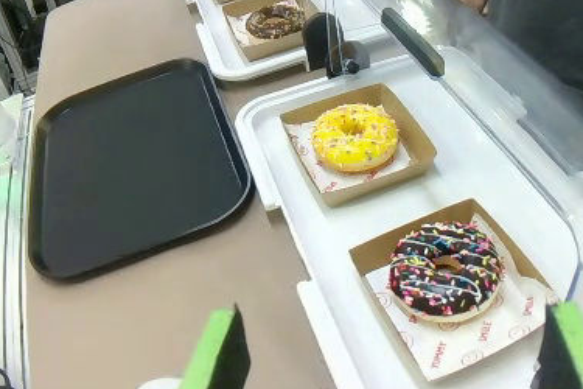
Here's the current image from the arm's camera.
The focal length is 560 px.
1. If you cropped inward from the right edge of this photo, which would be cut off first, the sprinkled chocolate donut at [445, 273] or the yellow donut at [356, 139]?
(a) the yellow donut
(b) the sprinkled chocolate donut
(b)
2. Would the black tray at [142, 170] get closer to the centre if the camera's view shifted right?
(a) no
(b) yes
(a)
3. If a robot that mixes up left and right were told to grab the one on the right in this view, which of the yellow donut at [356, 139] or the sprinkled chocolate donut at [445, 273] would it grab?
(a) the yellow donut
(b) the sprinkled chocolate donut
(a)
4. If the image were displayed upside down on a monitor, which of the yellow donut at [356, 139] or the sprinkled chocolate donut at [445, 273] would a viewer see further up the screen?
(a) the sprinkled chocolate donut
(b) the yellow donut
(a)
